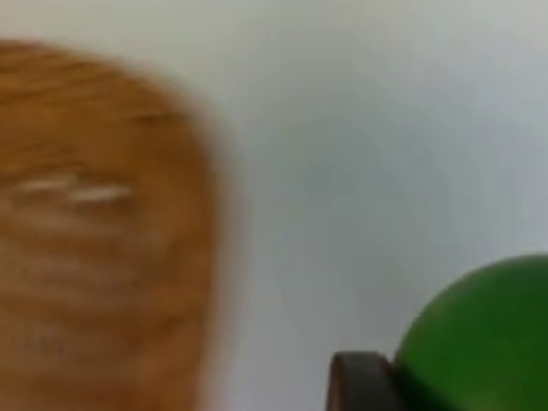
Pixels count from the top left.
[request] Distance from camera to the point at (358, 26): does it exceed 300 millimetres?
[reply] yes
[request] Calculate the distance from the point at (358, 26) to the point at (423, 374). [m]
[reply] 0.289 metres
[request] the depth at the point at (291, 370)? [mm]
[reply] 368 millimetres
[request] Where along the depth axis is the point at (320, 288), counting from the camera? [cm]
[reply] 37.1 centimetres
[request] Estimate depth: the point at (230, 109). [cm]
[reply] 38.9 centimetres
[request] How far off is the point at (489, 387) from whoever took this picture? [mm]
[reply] 109 millimetres
